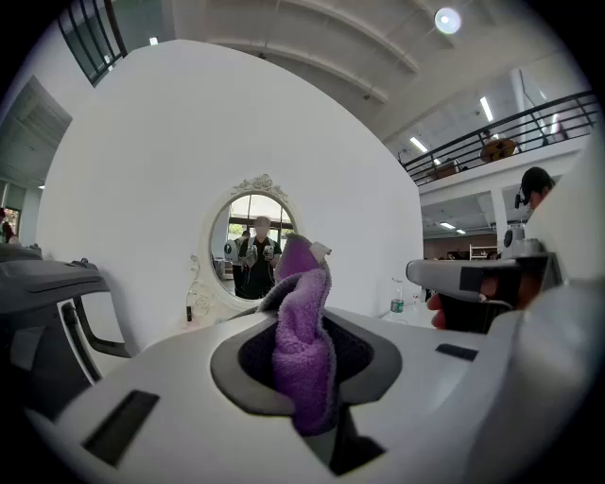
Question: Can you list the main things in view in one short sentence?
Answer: I can see a purple cloth, an ornate white-framed mirror, a clear bottle, a white wall, a balcony railing and parts of a gripper.

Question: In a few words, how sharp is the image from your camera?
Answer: Slightly soft and grainy

Question: How far does the surface at (279, 142) lie from the point of view of this shot?
Answer: around 74.2 cm

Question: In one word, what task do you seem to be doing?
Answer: Wiping

